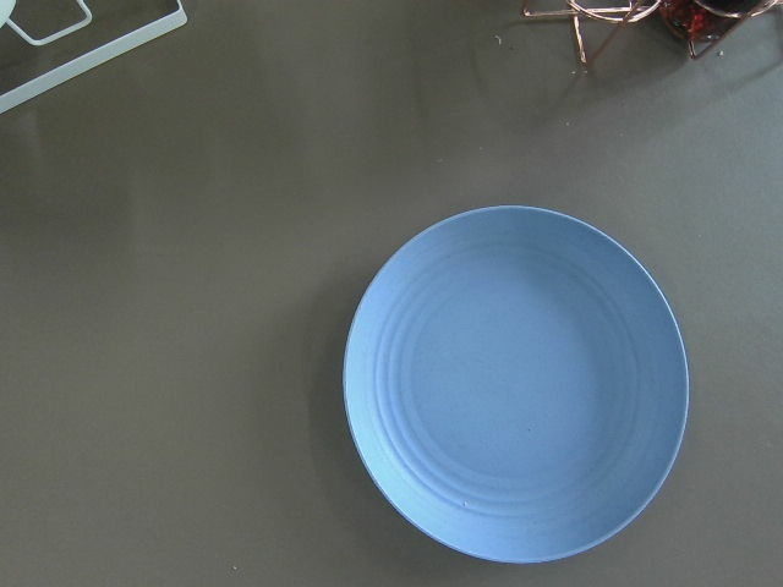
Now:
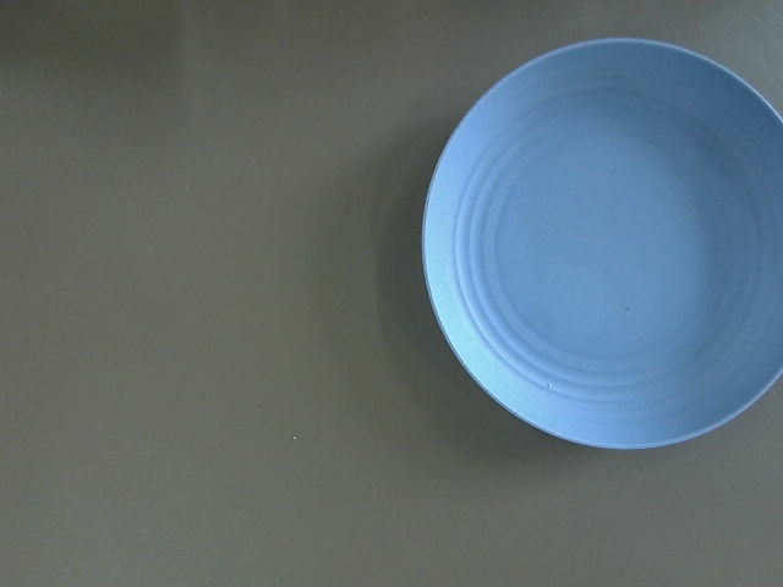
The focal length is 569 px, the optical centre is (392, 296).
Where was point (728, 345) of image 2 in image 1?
[618, 458]
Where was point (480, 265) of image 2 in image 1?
[398, 398]
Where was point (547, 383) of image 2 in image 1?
[463, 502]
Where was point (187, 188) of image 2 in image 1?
[134, 339]
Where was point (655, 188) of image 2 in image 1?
[546, 323]
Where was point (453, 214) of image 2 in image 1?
[372, 355]
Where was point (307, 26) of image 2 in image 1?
[243, 195]
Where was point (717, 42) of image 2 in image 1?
[589, 197]
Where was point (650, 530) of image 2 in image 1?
out of view
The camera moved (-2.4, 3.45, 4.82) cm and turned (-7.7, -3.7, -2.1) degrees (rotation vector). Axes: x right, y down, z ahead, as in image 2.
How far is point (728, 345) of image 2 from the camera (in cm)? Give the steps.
Match in image 1: (618, 458)
Lens distortion: small
Without the rotation = (618, 458) rotated by (7.7, 3.7, 2.1) degrees = (649, 390)
Parallax in x = 649 - 728 = -79 px
Pixels from centre = 649 - 392 = 257 px
Depth = (focal length · move right - pixels from centre · move ahead) / parallax = (569 · (-2.4) - 257 · 4.82) / (-79) = (-1365.6 - 1238.74) / (-79) = -2604.34 / (-79) = 33.0 cm
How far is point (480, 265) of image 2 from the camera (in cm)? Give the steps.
Match in image 1: (398, 398)
Lens distortion: small
Without the rotation = (398, 398) rotated by (7.7, 3.7, 2.1) degrees = (432, 321)
Parallax in y = 321 - 265 = 56 px
Pixels from centre = 321 - 296 = 25 px
Depth = (focal length · move down - pixels from centre · move ahead) / parallax = (569 · 3.45 - 25 · 4.82) / 56 = (1963.05 - 120.5) / 56 = 1842.55 / 56 = 32.9 cm
